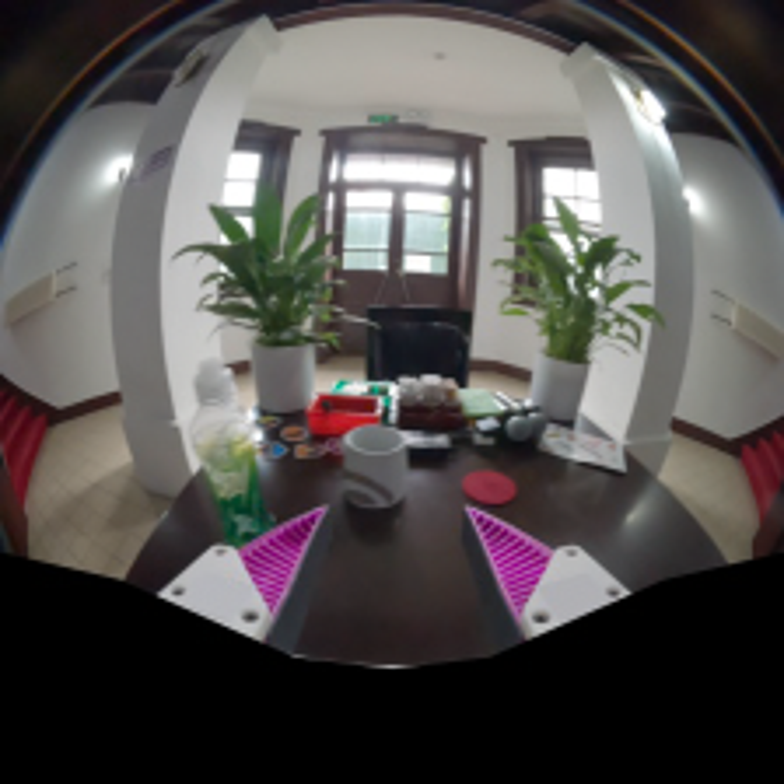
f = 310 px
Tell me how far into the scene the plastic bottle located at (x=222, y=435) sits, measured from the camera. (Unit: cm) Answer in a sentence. The plastic bottle located at (x=222, y=435) is at a depth of 23.2 cm.
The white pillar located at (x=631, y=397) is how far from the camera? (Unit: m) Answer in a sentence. From the viewpoint of this photo, the white pillar located at (x=631, y=397) is 0.841 m away.
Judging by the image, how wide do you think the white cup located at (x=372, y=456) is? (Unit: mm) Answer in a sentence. The real-world width of the white cup located at (x=372, y=456) is close to 71 mm.
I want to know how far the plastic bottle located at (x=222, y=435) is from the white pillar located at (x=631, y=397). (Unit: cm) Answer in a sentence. From the plastic bottle located at (x=222, y=435) to the white pillar located at (x=631, y=397) it is 116.7 cm.
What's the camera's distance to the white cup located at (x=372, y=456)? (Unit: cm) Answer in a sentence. The white cup located at (x=372, y=456) lies at roughly 32.0 cm from the camera.
